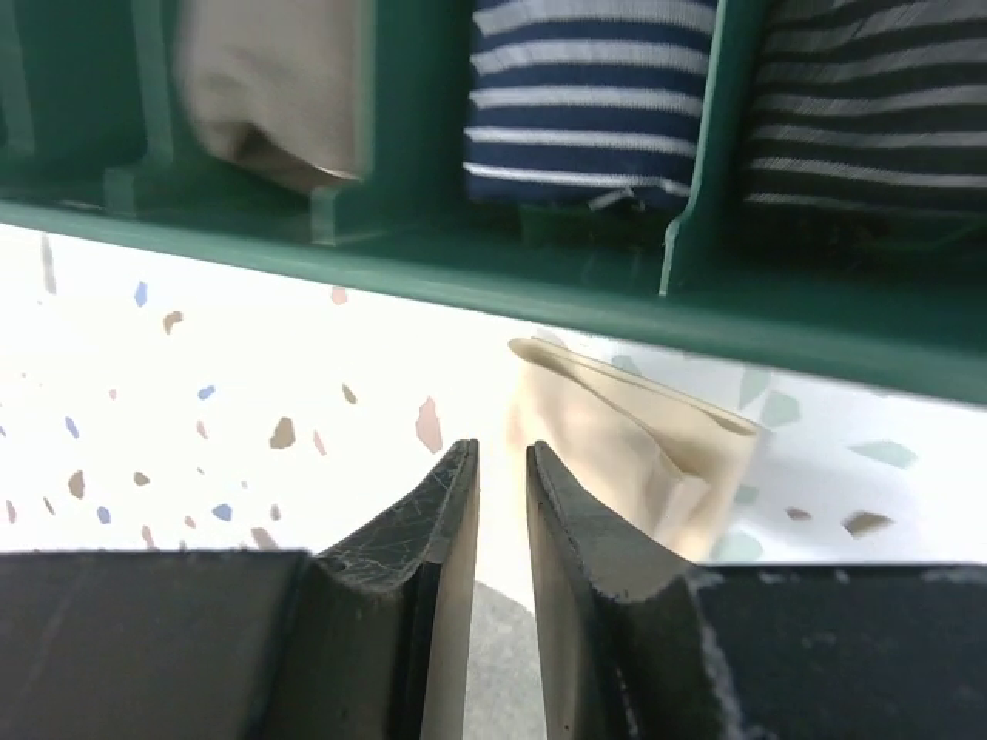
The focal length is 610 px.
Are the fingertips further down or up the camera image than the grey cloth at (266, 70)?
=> down
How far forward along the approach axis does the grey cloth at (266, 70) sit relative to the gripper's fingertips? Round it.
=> 0.04 m
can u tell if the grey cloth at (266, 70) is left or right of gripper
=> left
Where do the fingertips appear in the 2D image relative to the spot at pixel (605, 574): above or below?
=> above
